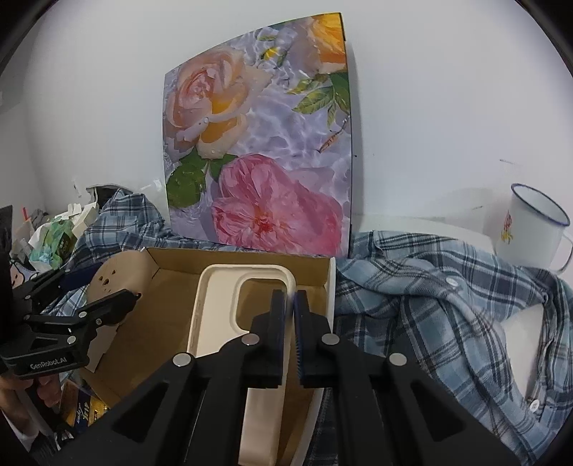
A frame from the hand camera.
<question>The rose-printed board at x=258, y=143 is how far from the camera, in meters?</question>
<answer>around 0.235 m</answer>
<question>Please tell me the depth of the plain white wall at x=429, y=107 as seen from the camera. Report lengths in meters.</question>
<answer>around 0.206 m</answer>
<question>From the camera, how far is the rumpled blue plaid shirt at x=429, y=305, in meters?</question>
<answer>around 0.131 m</answer>
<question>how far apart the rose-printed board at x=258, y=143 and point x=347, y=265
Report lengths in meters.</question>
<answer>around 0.167 m</answer>
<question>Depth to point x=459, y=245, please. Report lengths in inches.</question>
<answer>around 6.9 in</answer>
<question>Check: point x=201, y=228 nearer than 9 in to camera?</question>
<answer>no</answer>
